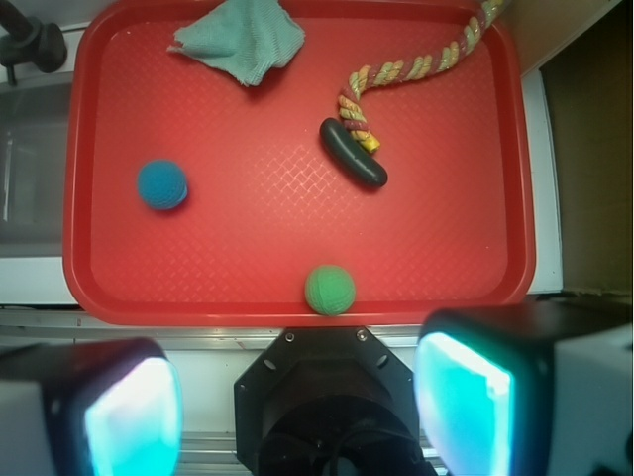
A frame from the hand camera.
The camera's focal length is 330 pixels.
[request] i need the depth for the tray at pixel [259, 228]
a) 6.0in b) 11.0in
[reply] b) 11.0in
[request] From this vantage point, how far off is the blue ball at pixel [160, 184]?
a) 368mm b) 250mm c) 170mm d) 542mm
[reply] b) 250mm
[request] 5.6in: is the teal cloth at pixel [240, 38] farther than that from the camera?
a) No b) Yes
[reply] b) Yes
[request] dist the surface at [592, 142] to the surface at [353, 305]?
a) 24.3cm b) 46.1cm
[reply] a) 24.3cm
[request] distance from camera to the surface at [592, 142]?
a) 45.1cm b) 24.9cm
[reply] b) 24.9cm
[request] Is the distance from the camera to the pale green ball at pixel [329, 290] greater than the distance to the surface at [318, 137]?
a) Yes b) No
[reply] b) No
